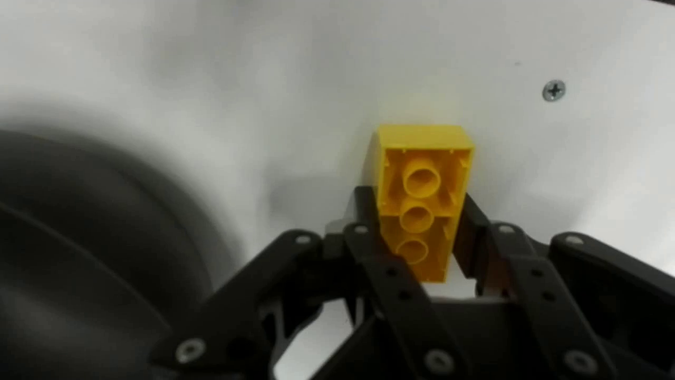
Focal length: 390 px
the spot at pixel (26, 116) camera distance:
163 mm
the spot at pixel (332, 298) camera distance:
123 mm
the spot at pixel (285, 66) camera distance:
142 mm
the spot at pixel (526, 77) camera distance:
140 mm
